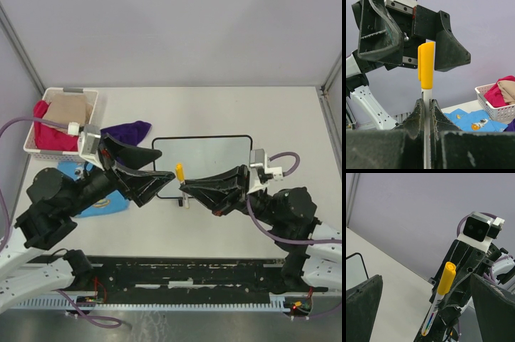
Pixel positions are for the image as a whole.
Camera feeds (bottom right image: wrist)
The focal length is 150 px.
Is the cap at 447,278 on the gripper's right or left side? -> right
